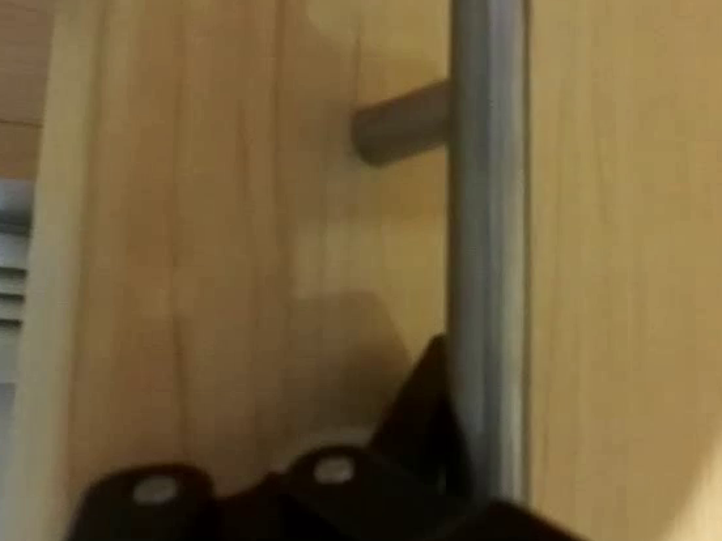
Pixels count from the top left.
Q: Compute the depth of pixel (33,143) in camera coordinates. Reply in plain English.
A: Its depth is about 11.6 inches.
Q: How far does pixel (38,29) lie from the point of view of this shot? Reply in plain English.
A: Roughly 11.7 inches.
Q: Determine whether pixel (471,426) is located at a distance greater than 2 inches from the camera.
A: yep
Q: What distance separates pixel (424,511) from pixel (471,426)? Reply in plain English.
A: Just about 1.1 inches.
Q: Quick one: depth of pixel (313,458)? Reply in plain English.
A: It's about 4.8 inches away.
